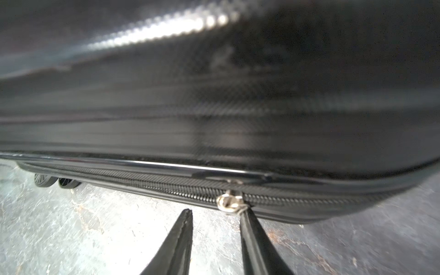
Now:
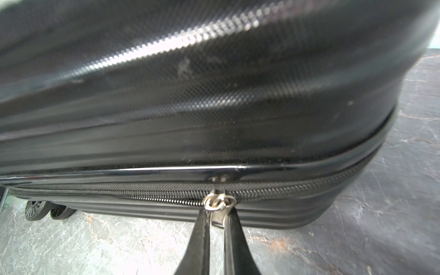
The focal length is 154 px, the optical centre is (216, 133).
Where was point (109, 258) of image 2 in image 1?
[101, 248]
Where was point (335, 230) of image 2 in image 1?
[325, 223]
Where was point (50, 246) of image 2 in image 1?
[41, 235]
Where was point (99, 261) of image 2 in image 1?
[91, 251]
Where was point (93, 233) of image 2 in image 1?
[83, 223]
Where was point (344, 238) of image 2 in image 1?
[333, 230]
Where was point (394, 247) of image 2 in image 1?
[381, 239]
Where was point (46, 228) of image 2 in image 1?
[36, 217]
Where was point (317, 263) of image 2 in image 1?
[305, 254]
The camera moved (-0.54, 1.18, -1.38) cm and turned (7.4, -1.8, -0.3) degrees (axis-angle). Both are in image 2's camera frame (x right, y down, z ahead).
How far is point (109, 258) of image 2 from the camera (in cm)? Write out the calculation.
In image 1: (101, 248)
Lens distortion: small, but non-square pixels can throw off triangulation
Depth by eye ~ 19.1 cm
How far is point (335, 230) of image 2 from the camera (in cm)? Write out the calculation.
In image 1: (325, 223)
Lens distortion: small, but non-square pixels can throw off triangulation
Depth by eye ~ 14.3 cm
